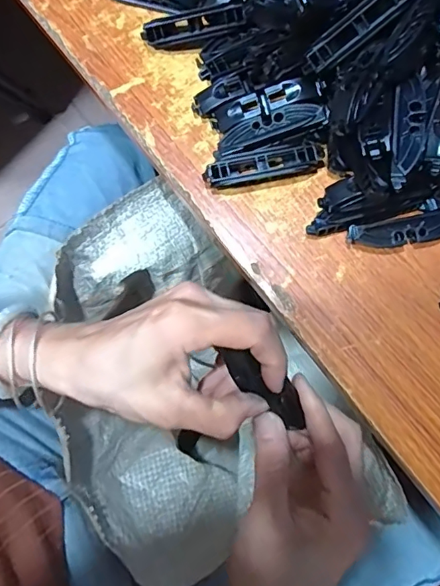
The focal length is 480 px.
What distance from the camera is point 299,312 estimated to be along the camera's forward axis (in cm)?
32.0

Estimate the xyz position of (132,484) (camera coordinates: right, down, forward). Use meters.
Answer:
(-0.071, 0.157, 0.423)

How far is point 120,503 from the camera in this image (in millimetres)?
397

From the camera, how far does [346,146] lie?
303 millimetres

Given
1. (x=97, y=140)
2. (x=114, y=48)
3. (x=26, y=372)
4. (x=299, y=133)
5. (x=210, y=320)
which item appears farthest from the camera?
(x=97, y=140)

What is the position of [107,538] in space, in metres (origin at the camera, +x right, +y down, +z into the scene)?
(-0.075, 0.165, 0.351)

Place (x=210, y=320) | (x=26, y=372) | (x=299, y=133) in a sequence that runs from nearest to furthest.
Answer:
(x=210, y=320), (x=26, y=372), (x=299, y=133)

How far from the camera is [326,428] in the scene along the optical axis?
26.2 centimetres

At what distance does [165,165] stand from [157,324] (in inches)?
5.83

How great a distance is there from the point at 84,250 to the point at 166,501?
0.718 ft

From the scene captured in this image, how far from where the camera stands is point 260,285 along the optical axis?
325 millimetres

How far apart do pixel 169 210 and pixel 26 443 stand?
222 mm

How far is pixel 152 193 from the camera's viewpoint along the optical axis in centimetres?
43.3

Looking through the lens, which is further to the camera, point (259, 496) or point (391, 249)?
point (391, 249)

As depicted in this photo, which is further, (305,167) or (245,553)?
(305,167)

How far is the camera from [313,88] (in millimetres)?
303

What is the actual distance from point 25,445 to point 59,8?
0.34m

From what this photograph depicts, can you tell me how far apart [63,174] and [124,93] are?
0.21m

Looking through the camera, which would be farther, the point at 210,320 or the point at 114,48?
the point at 114,48

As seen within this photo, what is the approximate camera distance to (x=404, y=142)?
265 mm

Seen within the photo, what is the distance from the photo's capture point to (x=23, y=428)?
40.6cm

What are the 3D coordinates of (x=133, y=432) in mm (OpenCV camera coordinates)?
(-81, 130, 479)

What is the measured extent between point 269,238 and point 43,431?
0.24 metres
